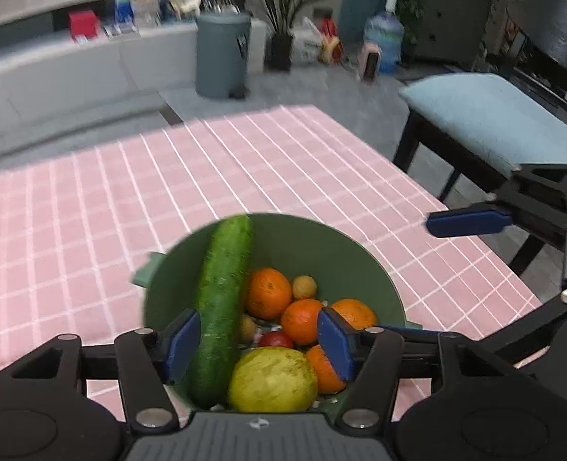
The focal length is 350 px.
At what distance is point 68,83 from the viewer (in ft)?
4.128

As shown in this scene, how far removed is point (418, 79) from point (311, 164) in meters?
2.261

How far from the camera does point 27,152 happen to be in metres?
1.128

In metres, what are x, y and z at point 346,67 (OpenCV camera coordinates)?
(0.445, -1.118, 2.200)

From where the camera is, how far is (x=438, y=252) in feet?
1.390

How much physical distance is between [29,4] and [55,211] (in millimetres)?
1538

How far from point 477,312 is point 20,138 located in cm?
167.6

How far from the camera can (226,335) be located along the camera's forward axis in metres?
0.242

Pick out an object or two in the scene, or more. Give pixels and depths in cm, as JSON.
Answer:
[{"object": "pink-checked tabletop", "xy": [22, 224], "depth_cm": 35.6}]

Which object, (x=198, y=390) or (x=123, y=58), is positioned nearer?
(x=198, y=390)

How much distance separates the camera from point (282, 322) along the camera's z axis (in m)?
0.304

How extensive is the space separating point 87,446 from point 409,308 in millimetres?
360

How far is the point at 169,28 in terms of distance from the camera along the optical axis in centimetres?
141.7

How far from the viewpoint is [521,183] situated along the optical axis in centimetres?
16.5

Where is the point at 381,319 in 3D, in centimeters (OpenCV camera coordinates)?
(8.1, 7.3, 27.5)

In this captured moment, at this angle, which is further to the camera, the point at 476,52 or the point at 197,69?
the point at 476,52

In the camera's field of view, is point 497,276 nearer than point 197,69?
Yes

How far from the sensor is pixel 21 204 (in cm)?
38.1
